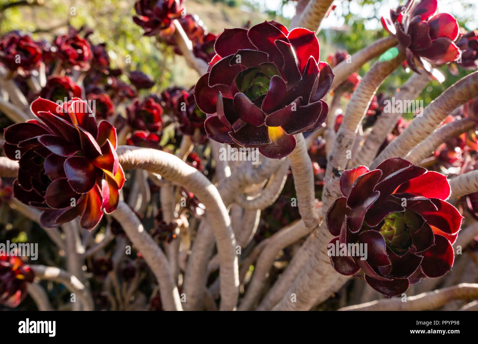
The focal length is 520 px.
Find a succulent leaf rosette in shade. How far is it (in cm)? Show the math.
Pixel: (393, 224)
Endpoints: (358, 167), (424, 276)
Span in the image = sqrt((424 - 358)^2 + (276 - 167)^2) = 127 px
True span ≈ 14.9 cm
Depth = focal length * true span / span in the image = 520 * 14.9 / 127 = 61.0 cm
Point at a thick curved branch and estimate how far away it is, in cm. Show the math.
Pixel: (205, 197)
Endpoints: (149, 148), (238, 291)
Span in the image = sqrt((238 - 149)^2 + (291 - 148)^2) = 168 px
True span ≈ 24.6 cm
Depth = focal length * true span / span in the image = 520 * 24.6 / 168 = 76.1 cm
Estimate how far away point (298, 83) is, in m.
0.580
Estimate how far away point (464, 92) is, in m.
0.730
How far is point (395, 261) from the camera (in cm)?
61.9
